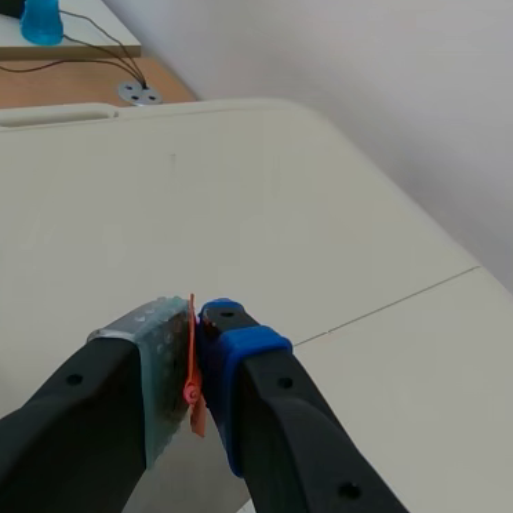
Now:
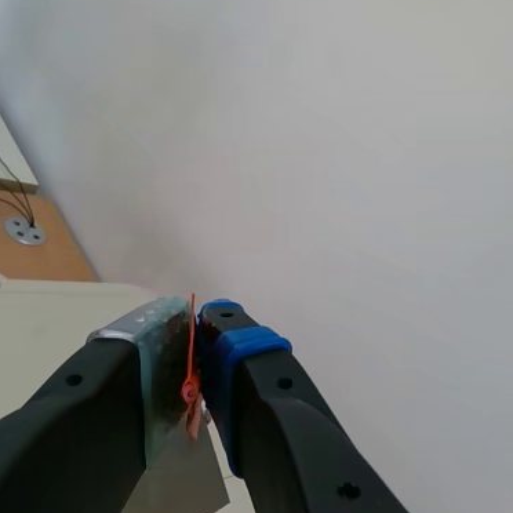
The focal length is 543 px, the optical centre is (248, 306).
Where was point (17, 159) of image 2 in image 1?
[113, 22]
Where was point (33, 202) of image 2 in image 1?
[141, 63]
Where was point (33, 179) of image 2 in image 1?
[135, 40]
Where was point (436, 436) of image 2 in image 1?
out of view
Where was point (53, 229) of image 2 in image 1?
[167, 88]
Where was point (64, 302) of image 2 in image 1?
[192, 123]
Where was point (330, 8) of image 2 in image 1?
out of view
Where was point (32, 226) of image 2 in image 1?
[145, 88]
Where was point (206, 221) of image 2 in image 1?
[336, 15]
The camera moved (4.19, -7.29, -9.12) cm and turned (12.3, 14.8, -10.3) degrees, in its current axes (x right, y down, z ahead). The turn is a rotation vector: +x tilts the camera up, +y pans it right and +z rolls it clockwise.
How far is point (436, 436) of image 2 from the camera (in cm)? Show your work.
Same point in image 1: out of view, so can't triangulate
Depth by eye ≈ 61.8 cm
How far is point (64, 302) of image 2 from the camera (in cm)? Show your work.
Same point in image 1: (192, 123)
Lens distortion: small
Without the rotation = (192, 123) rotated by (-12.3, -14.8, 10.3) degrees = (74, 220)
Disparity in y = 220 - 302 = -82 px
Pixels from centre = 220 - 306 = -86 px
Depth = (focal length · move down - pixels from centre · move ahead) / disparity = (543 · (-7.29) - (-86) · (-9.12)) / (-82) = (-3958.47 - 784.32) / (-82) = -4742.79 / (-82) = 57.8 cm
